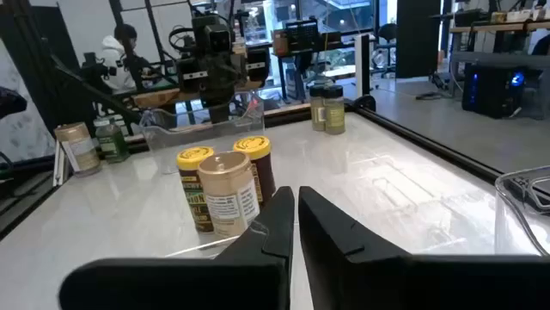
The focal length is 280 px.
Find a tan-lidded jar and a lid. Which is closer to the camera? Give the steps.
Tan-lidded jar: at (226, 176), depth: about 28.8 cm
Lid: at (254, 145), depth: about 35.4 cm
Compare the depths: 28.8 < 35.4
Answer: tan-lidded jar
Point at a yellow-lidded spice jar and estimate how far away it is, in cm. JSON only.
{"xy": [190, 158], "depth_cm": 34.2}
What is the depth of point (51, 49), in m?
0.63
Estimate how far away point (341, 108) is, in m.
0.62
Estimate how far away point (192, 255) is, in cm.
34.4
